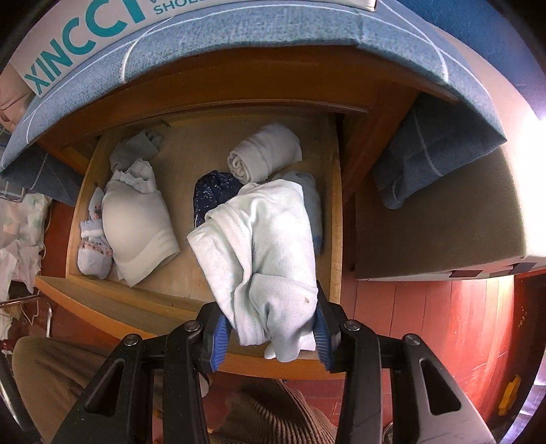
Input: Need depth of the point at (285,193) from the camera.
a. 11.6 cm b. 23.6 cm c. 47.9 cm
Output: a.
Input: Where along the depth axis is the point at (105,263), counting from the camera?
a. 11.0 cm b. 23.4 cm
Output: b.
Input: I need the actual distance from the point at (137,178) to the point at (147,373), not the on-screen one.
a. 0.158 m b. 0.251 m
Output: b.
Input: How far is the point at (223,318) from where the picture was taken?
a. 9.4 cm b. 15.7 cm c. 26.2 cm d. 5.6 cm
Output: a.
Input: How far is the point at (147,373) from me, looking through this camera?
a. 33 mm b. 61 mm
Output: b.
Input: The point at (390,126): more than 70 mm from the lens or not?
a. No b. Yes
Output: b.
